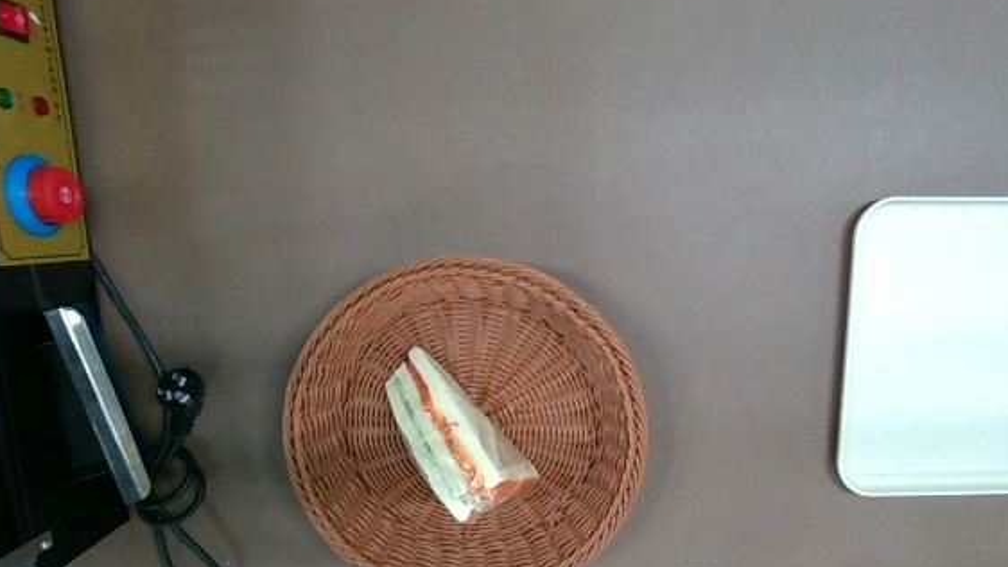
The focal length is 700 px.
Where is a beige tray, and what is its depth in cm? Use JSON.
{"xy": [990, 347], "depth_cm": 61.5}
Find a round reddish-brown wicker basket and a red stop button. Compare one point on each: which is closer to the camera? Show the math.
Round reddish-brown wicker basket: at (345, 505), depth ~ 59.4 cm
Red stop button: at (38, 198), depth ~ 48.8 cm
Compare the depths: 48.8 < 59.4
Closer: red stop button
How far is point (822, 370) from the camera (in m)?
0.62
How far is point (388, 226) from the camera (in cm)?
58.5
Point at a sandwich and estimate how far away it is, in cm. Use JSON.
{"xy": [458, 436], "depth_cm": 51.8}
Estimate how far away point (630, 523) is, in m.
0.64
